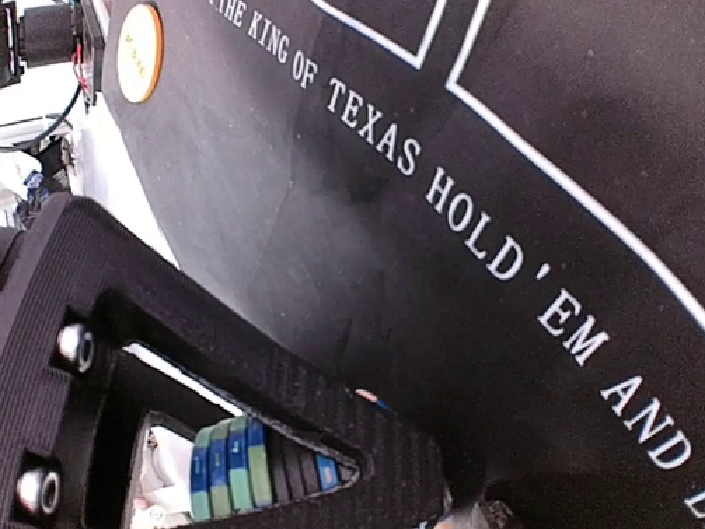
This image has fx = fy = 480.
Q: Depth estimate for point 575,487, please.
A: I'd say 6.9cm.
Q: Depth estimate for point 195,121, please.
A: I'd say 16.7cm.
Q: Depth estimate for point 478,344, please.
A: I'd say 8.2cm.
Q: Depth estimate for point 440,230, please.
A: I'd say 8.3cm.
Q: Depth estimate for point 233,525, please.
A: I'd say 6.5cm.
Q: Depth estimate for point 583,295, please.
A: I'd say 6.3cm.
